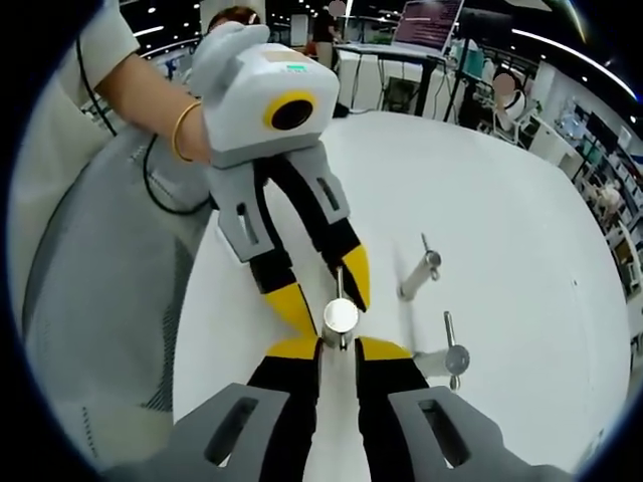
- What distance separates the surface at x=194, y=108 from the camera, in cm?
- About 12.1 cm.
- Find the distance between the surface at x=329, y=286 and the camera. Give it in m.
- About 0.190 m.
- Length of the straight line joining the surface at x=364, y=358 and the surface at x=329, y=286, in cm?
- About 10.7 cm.
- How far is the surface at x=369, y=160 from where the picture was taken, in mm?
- About 305 mm.
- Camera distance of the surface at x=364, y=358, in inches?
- About 3.4 in.
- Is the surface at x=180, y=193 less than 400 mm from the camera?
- Yep.
